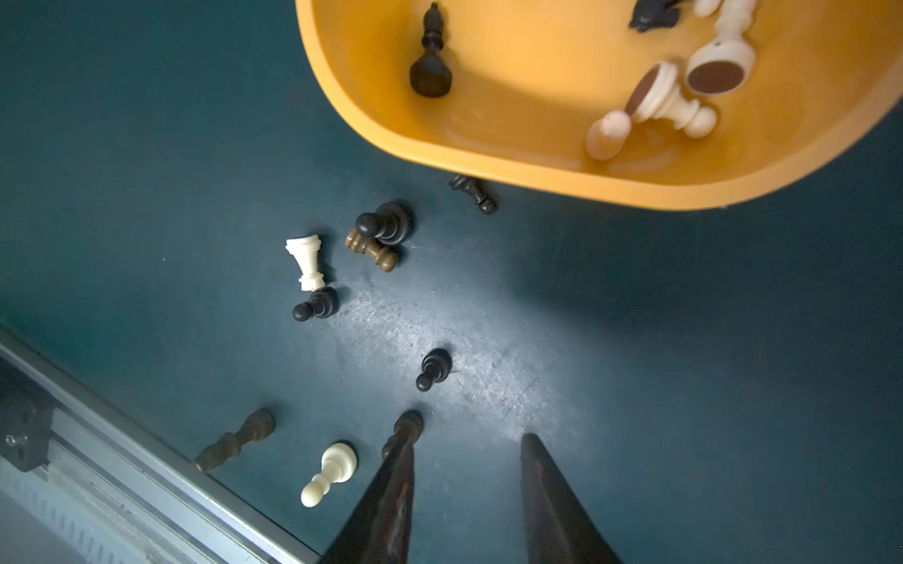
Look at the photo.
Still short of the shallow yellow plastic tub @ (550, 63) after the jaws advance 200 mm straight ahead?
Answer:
No
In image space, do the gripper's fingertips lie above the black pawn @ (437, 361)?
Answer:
No
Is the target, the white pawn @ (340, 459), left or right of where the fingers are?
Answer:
Left
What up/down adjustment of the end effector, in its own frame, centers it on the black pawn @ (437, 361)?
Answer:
28 mm down
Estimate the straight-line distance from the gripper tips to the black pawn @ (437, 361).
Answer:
80 mm
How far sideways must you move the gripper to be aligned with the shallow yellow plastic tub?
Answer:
42 mm to the right
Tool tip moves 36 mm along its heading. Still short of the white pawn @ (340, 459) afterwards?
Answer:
Yes
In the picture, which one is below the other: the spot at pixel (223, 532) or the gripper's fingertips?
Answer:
The spot at pixel (223, 532)
